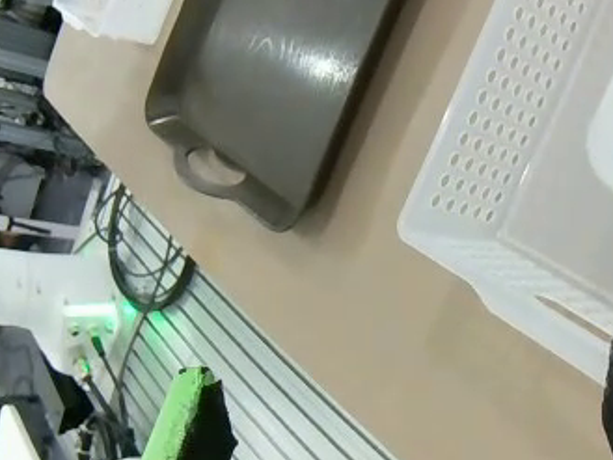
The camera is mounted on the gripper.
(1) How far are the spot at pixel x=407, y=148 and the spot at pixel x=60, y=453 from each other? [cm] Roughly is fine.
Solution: 96 cm
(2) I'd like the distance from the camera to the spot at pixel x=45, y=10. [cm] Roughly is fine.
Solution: 286 cm
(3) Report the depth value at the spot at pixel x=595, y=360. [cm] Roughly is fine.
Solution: 27 cm
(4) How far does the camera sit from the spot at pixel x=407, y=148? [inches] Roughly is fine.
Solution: 18 in
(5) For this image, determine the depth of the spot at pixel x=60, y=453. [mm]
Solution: 1124 mm
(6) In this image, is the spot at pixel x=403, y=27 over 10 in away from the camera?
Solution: yes
